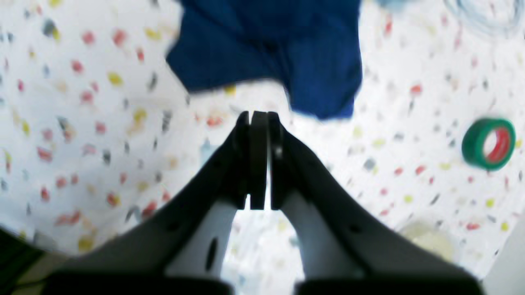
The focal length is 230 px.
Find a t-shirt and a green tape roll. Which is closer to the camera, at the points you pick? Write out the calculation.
T-shirt: at (278, 45), depth ≈ 19.1 cm
Green tape roll: at (488, 143), depth ≈ 23.3 cm
Comparison: 19.1 < 23.3
Closer: t-shirt
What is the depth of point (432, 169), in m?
0.235
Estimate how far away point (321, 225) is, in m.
0.062
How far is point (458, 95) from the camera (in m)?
0.222
